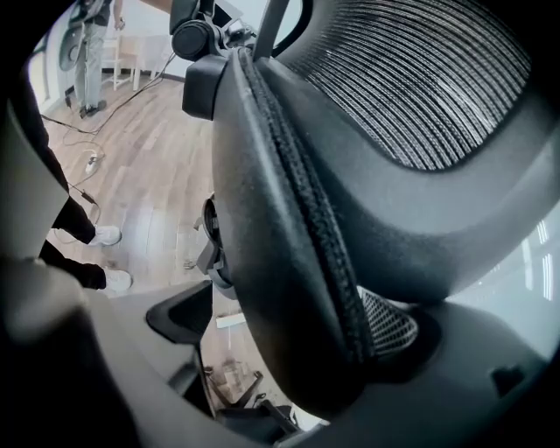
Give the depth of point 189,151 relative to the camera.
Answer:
I'd estimate 98 centimetres.
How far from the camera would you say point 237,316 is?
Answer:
It's roughly 69 centimetres from the lens.
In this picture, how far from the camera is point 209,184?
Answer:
101 centimetres from the camera.
